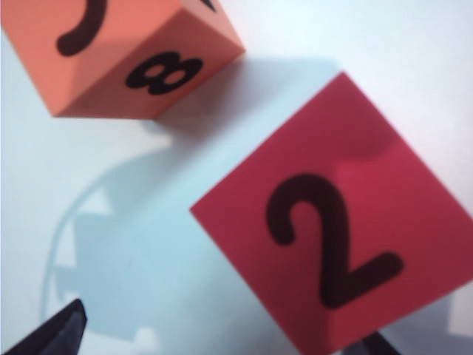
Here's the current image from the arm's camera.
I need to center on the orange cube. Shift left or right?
Left.

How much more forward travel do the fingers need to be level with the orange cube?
Approximately 2.6 centimetres.

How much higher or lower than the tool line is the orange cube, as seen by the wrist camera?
Up by 6.4 centimetres.

